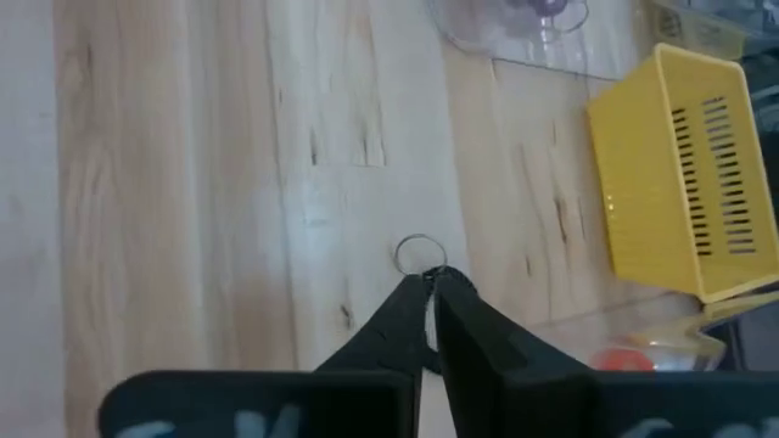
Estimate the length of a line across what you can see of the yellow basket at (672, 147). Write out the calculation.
Real span ≈ 14.8 cm
Edges: (662, 44), (703, 301)
Apparent span = √((703 - 662)² + (301 - 44)²) = 260 px
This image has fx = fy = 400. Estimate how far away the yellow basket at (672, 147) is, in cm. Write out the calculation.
Depth = focal length · real span / apparent span = 400 · 14.8 / 260 = 22.8 cm
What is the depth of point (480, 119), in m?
0.23
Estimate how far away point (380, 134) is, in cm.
19.9
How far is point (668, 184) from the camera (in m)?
0.23
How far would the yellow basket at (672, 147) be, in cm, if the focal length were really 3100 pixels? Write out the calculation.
Depth = focal length · real span / apparent span = 3100 · 14.8 / 260 = 176.5 cm
